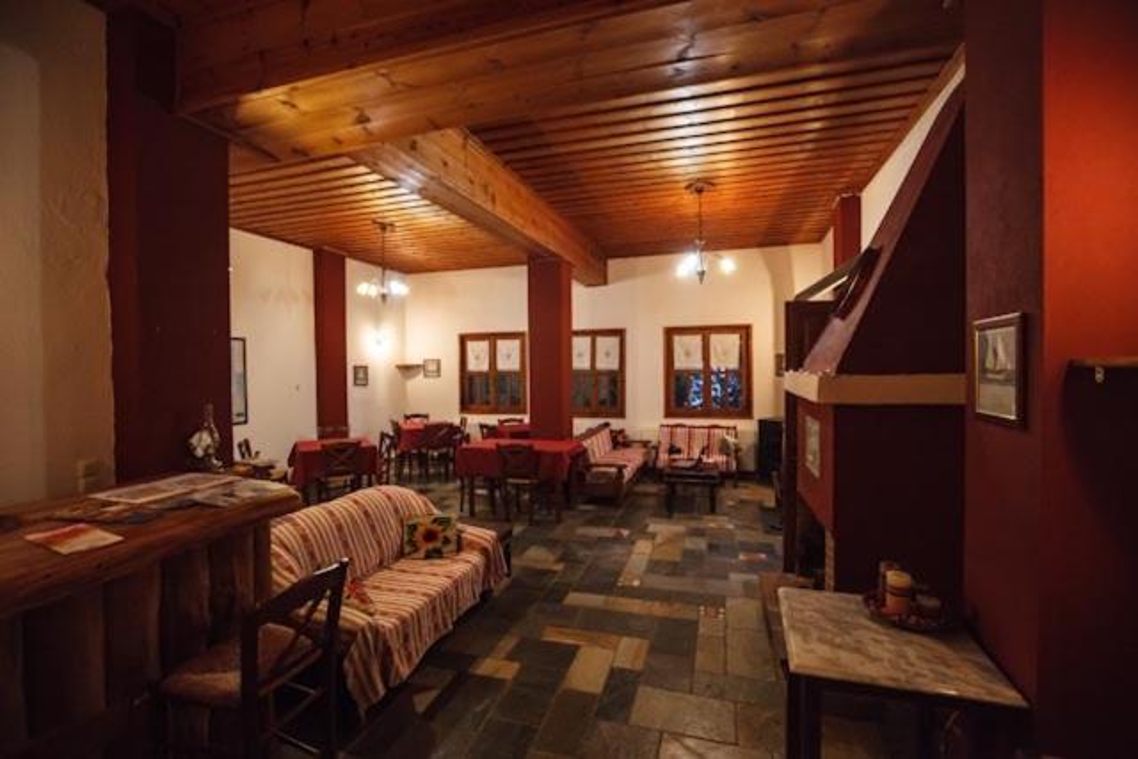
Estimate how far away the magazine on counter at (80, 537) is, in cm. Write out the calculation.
Edges: (24, 535), (123, 538)
True size ≈ 28.3 cm
Size in pixels = √((123 − 24)² + (538 − 535)²) = 99 px
Focal length ≈ 510 px
Depth = focal length × true size ÷ size in pixels = 510 × 28.3 ÷ 99 = 145.8 cm
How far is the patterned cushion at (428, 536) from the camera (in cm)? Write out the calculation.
Edges: (403, 536), (461, 536)
True size ≈ 37.9 cm
Size in pixels = 461 − 403 = 58 px
Depth = focal length × true size ÷ size in pixels = 510 × 37.9 ÷ 58 = 333.3 cm
